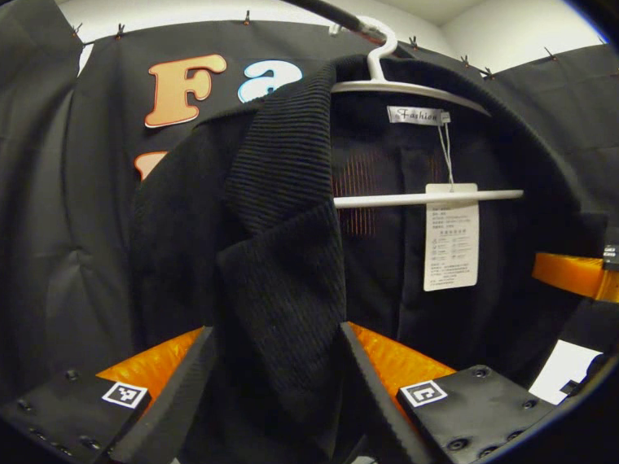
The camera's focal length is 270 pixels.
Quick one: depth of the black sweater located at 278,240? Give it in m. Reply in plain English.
In camera coordinates, the black sweater located at 278,240 has a depth of 0.151 m.

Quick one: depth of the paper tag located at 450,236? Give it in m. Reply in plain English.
In camera coordinates, the paper tag located at 450,236 has a depth of 0.171 m.

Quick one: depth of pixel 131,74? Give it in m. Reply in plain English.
In camera coordinates, pixel 131,74 has a depth of 0.599 m.

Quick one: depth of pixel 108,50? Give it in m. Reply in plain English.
In camera coordinates, pixel 108,50 has a depth of 0.543 m.

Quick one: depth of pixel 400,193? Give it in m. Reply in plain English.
In camera coordinates, pixel 400,193 has a depth of 0.175 m.

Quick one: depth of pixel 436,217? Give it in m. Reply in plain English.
In camera coordinates, pixel 436,217 has a depth of 0.172 m.

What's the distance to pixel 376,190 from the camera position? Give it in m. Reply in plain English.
The camera is separated from pixel 376,190 by 0.173 m.

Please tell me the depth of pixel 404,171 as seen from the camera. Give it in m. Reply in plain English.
The distance between the lens and pixel 404,171 is 0.175 m.

